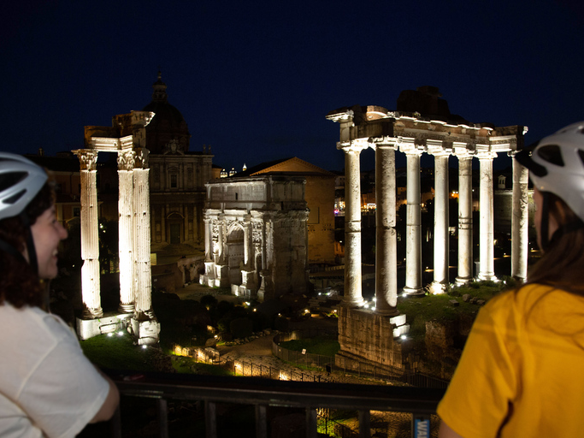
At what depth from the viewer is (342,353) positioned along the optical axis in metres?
14.4

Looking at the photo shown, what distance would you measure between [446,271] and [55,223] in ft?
54.5

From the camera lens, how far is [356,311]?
14.0 m

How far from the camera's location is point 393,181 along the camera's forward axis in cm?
1368

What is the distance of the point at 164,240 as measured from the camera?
45.5 meters

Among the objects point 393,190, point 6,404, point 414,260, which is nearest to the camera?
point 6,404

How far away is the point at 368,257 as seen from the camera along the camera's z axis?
4605cm

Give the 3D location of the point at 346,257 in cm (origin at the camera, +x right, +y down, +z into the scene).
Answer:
(170, 118, 1435)

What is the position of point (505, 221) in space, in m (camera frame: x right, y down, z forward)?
(20.39, 0.20, 43.95)

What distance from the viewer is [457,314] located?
13.8 meters

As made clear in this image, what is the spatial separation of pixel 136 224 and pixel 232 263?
775 inches

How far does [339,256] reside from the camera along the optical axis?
52.3m

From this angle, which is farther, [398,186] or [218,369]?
[398,186]

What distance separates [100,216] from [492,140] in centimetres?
3464

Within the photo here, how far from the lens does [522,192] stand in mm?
17817

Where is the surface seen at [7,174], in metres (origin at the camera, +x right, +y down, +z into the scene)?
(-1.25, -0.19, 2.05)

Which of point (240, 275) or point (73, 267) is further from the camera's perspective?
point (240, 275)

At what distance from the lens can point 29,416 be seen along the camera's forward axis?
5.83 feet

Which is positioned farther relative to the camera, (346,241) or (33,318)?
(346,241)

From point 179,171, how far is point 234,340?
86.5ft

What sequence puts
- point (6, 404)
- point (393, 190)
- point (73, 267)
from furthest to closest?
point (73, 267), point (393, 190), point (6, 404)

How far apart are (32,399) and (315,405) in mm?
1341

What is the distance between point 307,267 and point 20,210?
3168 centimetres
